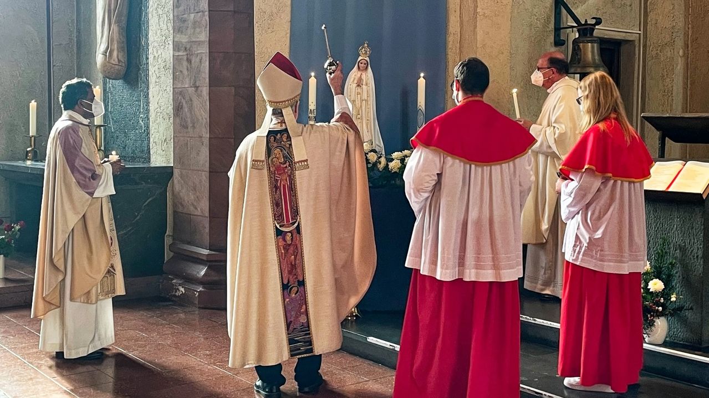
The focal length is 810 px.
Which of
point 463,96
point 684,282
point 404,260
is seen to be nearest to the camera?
point 463,96

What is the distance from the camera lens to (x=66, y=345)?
4980 millimetres

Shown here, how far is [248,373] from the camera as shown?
4.77m

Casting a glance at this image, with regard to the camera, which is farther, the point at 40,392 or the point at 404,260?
the point at 404,260

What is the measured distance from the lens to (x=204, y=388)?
446 cm

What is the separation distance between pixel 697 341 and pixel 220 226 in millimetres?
3817

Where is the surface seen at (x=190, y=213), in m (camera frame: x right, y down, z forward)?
(-1.40, 0.12, 6.93)

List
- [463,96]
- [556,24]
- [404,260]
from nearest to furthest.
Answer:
1. [463,96]
2. [404,260]
3. [556,24]

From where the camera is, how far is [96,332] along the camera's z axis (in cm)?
515

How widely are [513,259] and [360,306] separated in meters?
2.19

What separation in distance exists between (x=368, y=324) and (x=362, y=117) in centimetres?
172

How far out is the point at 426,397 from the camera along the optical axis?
380cm

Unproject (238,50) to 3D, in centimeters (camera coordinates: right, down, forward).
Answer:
(-95, -122, 659)

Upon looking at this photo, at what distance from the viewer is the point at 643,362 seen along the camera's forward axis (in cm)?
446

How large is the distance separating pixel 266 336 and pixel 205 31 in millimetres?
3276

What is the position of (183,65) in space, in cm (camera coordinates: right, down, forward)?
(-145, -113, 684)

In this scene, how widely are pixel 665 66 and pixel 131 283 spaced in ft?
18.3

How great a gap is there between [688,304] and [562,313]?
2.76 ft

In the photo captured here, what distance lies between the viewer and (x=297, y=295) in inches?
167

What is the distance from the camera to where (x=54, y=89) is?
8.61 meters

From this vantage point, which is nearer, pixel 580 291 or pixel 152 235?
pixel 580 291

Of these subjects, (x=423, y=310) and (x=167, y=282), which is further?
(x=167, y=282)

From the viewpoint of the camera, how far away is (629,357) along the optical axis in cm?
407
